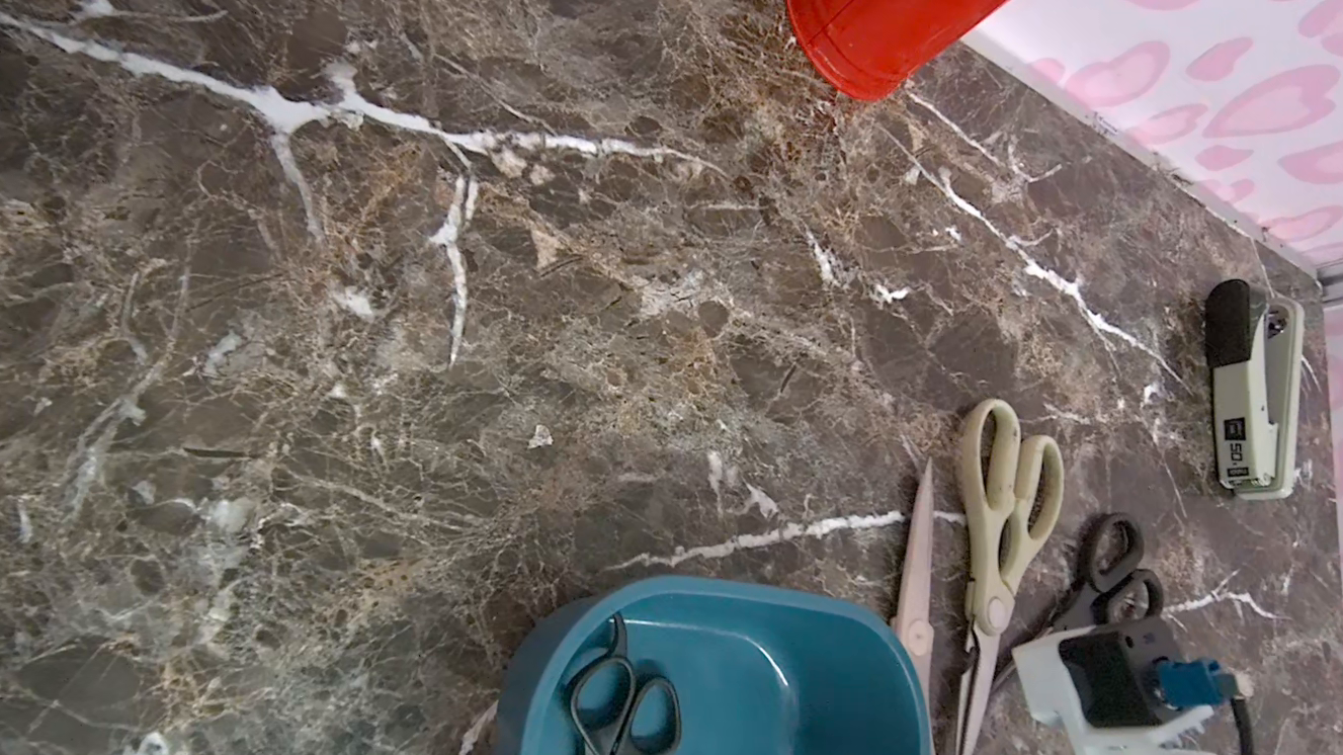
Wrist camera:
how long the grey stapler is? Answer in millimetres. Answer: 145 millimeters
